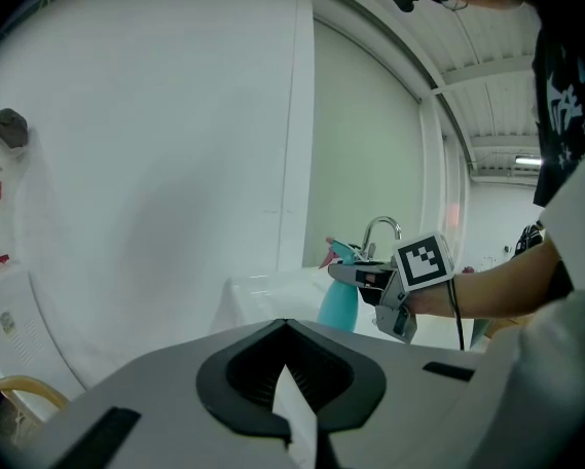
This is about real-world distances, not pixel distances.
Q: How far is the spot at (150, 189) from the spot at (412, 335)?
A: about 669 mm
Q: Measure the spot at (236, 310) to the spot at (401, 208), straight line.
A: about 1364 mm
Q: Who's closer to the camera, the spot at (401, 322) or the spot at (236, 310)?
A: the spot at (401, 322)
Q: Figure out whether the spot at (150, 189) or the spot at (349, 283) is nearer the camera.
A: the spot at (349, 283)
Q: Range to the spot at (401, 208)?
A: about 1137 mm
